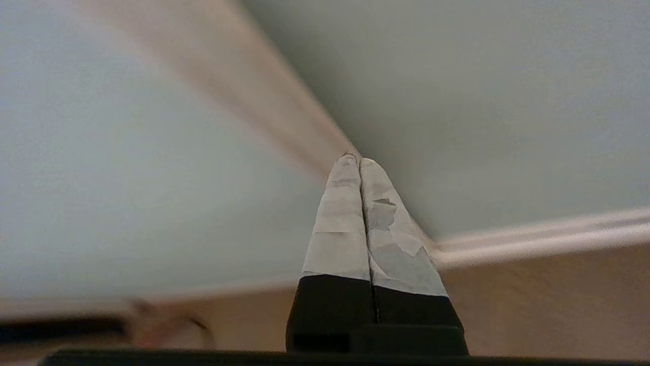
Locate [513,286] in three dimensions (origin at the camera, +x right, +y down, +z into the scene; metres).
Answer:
(0.416, 0.225, 0.720)

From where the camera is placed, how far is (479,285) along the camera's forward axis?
74.3 centimetres

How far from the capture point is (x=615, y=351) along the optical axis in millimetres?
604

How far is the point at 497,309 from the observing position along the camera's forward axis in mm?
716

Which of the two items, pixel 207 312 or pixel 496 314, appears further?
pixel 207 312

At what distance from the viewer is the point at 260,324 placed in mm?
897

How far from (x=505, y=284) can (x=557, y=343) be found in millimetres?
140

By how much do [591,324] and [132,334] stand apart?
4.072 feet

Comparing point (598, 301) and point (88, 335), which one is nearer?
point (598, 301)

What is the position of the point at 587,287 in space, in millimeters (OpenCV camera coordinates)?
(545, 213, 673)

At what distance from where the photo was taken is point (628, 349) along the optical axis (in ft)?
2.024

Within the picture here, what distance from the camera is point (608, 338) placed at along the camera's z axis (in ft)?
2.086

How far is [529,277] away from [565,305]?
3.25 inches

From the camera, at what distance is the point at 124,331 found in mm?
1050

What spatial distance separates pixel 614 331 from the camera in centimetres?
63.6

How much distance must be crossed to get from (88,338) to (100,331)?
0.157 feet

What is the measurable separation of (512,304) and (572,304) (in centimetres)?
11.4

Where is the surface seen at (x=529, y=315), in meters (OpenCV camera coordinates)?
(0.434, 0.280, 0.691)

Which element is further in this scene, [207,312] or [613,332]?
[207,312]

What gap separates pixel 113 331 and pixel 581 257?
130.9 cm

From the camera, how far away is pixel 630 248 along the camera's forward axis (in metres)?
0.666
